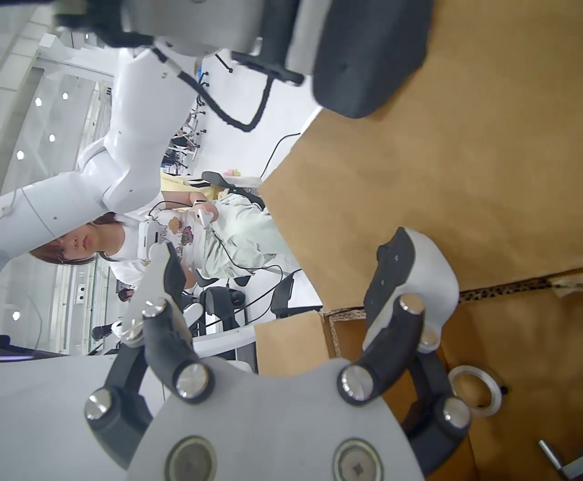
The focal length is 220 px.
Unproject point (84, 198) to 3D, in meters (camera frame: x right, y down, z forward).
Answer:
(-0.332, -0.055, 0.354)

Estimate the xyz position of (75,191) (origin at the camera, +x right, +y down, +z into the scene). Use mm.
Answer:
(-340, -64, 345)

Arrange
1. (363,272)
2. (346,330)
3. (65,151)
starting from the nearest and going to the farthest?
1. (363,272)
2. (346,330)
3. (65,151)

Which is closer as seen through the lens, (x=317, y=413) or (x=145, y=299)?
(x=317, y=413)

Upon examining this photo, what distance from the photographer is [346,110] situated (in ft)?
0.308

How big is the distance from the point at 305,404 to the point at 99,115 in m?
6.212

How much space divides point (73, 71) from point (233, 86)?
4230 millimetres

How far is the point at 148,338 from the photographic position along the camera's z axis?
6.7 cm

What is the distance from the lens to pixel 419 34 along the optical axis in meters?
0.073

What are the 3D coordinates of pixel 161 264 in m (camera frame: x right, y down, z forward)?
(-0.056, 0.016, 0.101)

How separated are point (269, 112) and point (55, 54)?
5218mm

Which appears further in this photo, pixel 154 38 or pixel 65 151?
pixel 65 151

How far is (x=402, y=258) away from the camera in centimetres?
8.5

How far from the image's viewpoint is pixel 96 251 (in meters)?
0.748

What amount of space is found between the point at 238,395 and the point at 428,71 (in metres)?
0.131

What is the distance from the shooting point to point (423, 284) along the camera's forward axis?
0.074m

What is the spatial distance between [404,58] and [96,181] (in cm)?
45.7

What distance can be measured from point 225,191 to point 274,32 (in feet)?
3.002

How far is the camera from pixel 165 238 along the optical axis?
2.895 feet

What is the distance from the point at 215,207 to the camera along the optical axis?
889mm

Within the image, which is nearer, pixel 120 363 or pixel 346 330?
pixel 120 363

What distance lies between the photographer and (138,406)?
0.063 meters

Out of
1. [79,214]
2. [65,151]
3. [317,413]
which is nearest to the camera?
[317,413]
